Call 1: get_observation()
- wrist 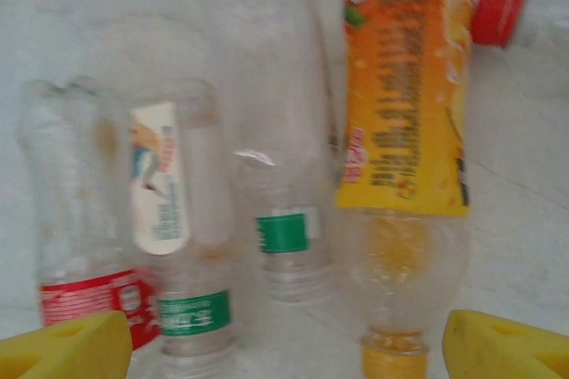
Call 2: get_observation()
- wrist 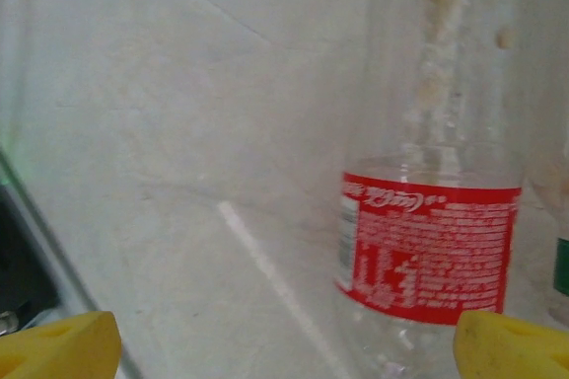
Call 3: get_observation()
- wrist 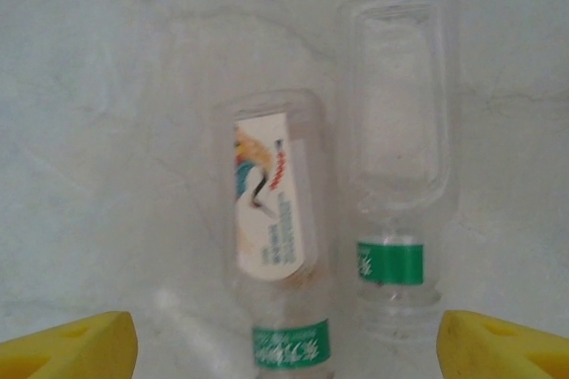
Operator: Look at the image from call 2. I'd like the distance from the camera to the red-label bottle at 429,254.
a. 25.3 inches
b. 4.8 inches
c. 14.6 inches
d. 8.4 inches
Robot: b.
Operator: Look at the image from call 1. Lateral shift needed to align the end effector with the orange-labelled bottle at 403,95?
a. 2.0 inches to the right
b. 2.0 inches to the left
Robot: a.
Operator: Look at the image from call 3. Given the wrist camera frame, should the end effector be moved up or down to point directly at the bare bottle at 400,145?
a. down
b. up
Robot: b.
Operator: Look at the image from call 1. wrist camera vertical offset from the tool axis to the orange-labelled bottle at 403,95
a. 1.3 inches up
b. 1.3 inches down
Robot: a.
